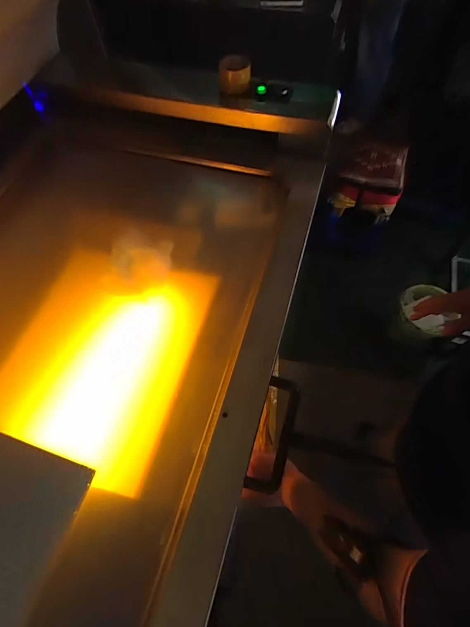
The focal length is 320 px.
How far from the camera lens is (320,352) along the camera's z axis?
193.4 centimetres

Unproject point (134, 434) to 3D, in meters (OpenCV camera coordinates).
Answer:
(-0.254, 0.305, 0.812)

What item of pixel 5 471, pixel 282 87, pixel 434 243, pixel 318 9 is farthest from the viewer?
pixel 434 243

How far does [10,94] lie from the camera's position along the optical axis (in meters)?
1.002

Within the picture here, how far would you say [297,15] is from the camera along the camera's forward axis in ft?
3.962

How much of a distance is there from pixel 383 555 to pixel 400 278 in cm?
184.1

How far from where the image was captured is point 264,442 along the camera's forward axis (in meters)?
0.632

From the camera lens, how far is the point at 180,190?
0.933m

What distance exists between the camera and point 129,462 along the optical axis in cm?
77.4

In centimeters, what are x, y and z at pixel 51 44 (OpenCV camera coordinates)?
(-52.3, -76.6, 91.6)

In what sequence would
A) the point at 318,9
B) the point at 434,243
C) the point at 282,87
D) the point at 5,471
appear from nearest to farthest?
the point at 5,471 → the point at 282,87 → the point at 318,9 → the point at 434,243

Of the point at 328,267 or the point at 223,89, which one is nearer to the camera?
the point at 223,89

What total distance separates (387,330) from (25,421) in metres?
1.850

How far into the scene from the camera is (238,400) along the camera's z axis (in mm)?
751

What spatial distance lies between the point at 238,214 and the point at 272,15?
82.5 cm

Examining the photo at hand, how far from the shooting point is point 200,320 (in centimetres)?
94.5

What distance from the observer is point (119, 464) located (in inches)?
30.11

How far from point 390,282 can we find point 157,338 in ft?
5.191

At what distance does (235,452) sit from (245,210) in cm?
64.0

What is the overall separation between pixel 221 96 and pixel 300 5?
0.679 meters

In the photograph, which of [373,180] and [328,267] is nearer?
[373,180]

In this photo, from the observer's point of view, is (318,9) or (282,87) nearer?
(282,87)

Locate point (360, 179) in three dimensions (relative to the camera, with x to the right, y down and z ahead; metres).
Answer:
(0.550, -0.588, 1.407)
